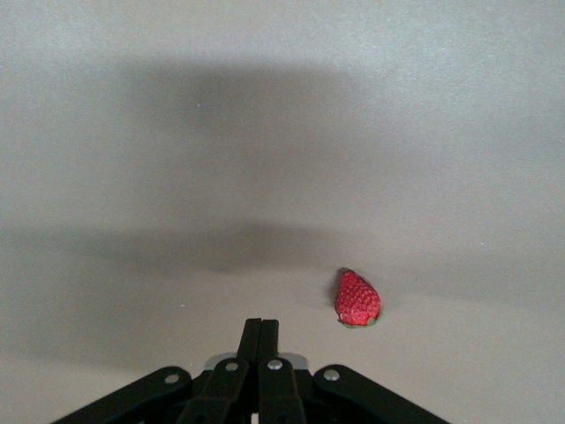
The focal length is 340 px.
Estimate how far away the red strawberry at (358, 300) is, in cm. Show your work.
Real size ≈ 2.9 cm
Edges: (352, 325), (363, 280)
Size in pixels = √((363 - 352)² + (325 - 280)²) = 46 px
Distance from the camera = focal length · real size / size in pixels = 340 · 2.9 / 46 = 21.4 cm
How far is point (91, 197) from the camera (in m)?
0.234
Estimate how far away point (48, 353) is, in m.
0.296
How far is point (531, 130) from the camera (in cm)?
19.0
